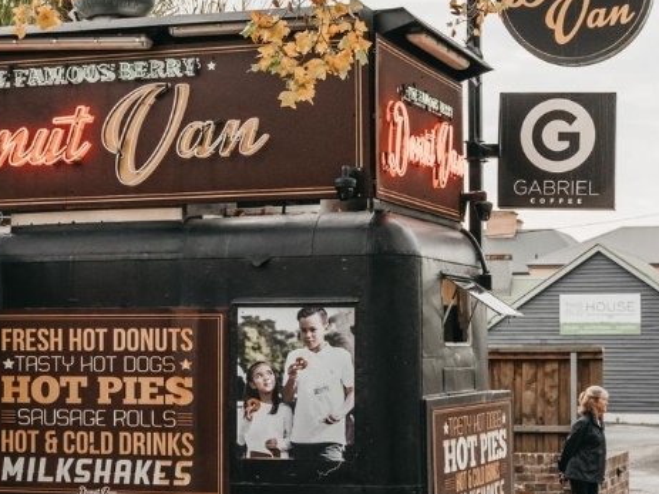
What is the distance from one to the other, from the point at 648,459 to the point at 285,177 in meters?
21.5

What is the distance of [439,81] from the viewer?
11.3m

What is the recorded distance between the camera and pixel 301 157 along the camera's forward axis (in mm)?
9940

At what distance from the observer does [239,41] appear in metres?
9.99

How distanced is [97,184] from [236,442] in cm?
212

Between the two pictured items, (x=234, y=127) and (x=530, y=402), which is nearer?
(x=234, y=127)

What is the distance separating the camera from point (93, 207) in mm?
10366

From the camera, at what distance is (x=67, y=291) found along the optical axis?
10.3m

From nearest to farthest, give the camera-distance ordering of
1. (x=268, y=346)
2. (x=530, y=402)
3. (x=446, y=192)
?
(x=268, y=346) → (x=446, y=192) → (x=530, y=402)

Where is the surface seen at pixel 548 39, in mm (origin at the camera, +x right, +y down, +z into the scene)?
(1921, -1822, 12711)

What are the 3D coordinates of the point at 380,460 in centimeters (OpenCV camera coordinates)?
(33, 140, 949)

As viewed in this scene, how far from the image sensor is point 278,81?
10.0 meters

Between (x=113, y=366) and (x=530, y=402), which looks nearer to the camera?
(x=113, y=366)

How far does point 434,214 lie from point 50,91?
10.1ft

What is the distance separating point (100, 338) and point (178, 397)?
2.34ft

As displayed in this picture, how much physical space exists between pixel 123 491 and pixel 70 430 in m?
0.59

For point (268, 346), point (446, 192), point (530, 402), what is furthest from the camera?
point (530, 402)

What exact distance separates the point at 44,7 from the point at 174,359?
2639 millimetres

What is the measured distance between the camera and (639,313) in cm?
4702

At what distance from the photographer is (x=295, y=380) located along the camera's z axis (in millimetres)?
9699

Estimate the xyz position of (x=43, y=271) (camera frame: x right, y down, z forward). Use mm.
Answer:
(-2039, 172, 10311)

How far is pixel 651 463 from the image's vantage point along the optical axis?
28633 mm
